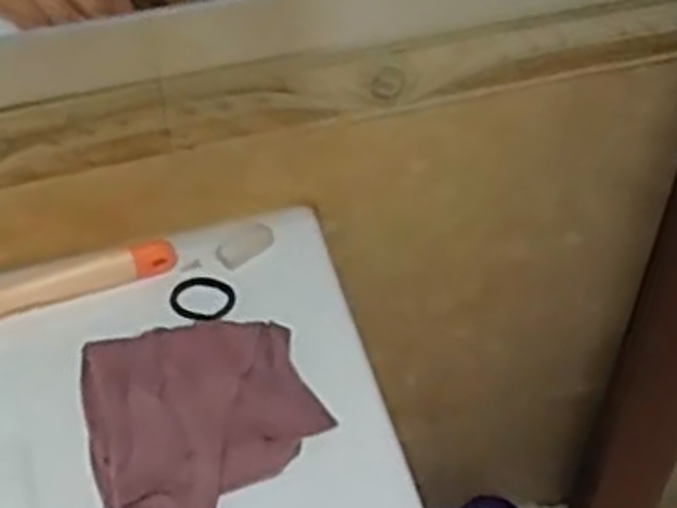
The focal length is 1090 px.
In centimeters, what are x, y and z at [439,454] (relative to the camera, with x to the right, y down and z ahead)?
(11.1, 21.8, 119.6)

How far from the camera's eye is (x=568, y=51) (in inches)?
29.46

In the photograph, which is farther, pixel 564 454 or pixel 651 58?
pixel 564 454

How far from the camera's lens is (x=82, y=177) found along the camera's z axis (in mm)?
720

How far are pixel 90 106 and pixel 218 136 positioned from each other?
0.09 m

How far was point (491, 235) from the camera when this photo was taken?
90.1 centimetres

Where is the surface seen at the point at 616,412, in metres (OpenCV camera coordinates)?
(0.227, 0.129, 0.890)

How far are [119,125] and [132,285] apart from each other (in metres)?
0.11

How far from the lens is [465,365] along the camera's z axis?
41.30 inches

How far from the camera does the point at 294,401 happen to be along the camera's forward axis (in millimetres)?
678

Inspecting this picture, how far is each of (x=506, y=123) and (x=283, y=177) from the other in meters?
0.17

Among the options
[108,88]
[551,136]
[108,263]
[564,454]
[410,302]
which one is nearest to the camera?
[108,88]

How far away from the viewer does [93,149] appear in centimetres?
70.1

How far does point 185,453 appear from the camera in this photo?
652 mm

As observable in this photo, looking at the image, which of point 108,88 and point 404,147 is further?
point 404,147

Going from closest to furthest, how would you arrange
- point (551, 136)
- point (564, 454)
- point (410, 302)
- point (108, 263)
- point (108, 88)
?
1. point (108, 88)
2. point (108, 263)
3. point (551, 136)
4. point (410, 302)
5. point (564, 454)

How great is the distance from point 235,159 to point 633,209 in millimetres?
365

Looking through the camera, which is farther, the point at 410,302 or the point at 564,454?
the point at 564,454

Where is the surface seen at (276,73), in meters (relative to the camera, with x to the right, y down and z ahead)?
(-0.039, -0.114, 0.687)

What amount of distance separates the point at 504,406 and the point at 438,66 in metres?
0.50

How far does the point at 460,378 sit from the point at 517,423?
134 millimetres

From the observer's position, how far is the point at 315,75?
2.287 feet

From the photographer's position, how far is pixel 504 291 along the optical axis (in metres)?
0.97
